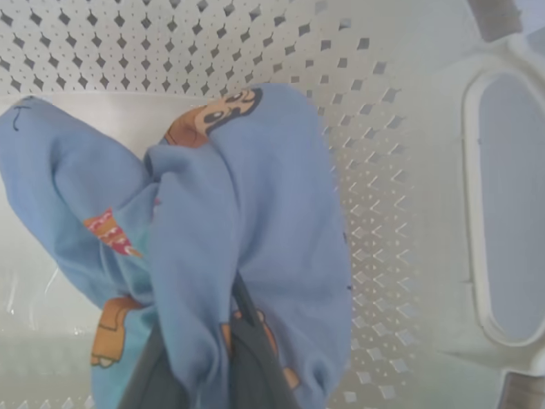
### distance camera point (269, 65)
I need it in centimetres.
I'd say 17.6 cm.

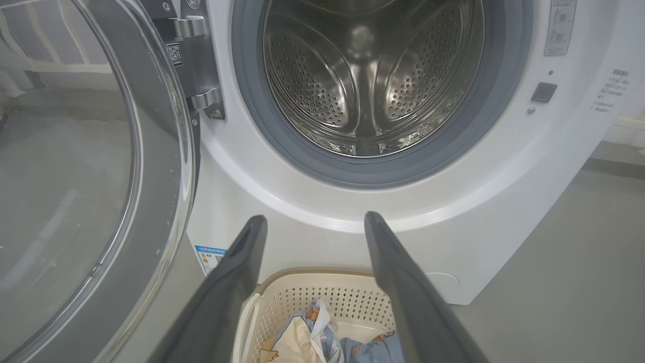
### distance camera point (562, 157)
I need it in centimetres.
I'd say 30.0 cm.

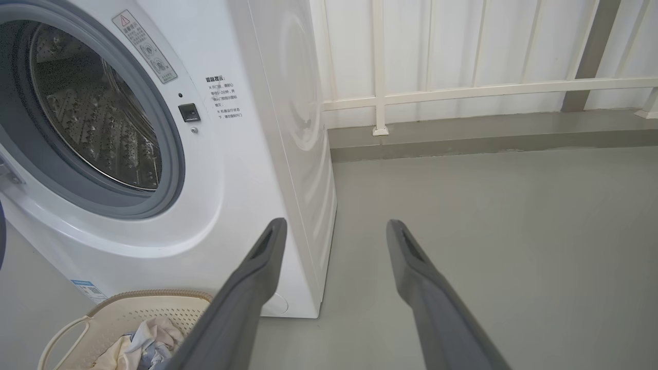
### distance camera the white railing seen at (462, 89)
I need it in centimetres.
I'd say 95.6 cm.

